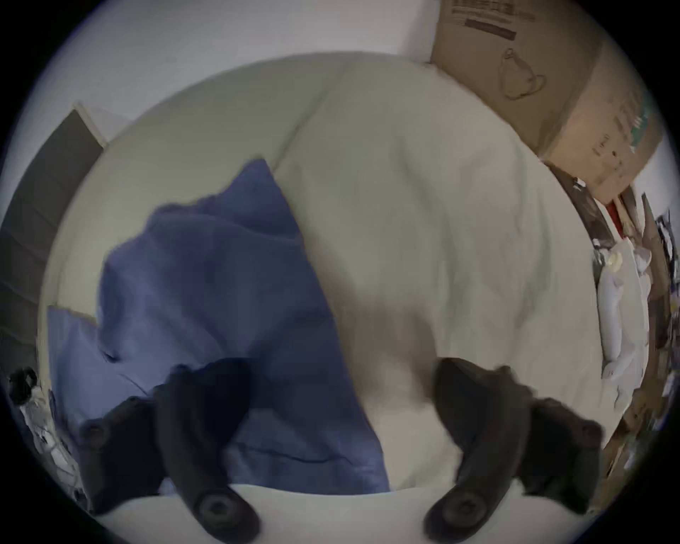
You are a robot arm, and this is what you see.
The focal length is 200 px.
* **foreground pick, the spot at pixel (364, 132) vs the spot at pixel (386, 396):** the spot at pixel (386, 396)
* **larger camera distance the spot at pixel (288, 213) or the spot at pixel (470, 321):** the spot at pixel (288, 213)
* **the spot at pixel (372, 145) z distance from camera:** 154 mm
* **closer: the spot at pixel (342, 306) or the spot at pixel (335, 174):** the spot at pixel (342, 306)
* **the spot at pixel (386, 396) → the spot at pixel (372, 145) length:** 187 mm
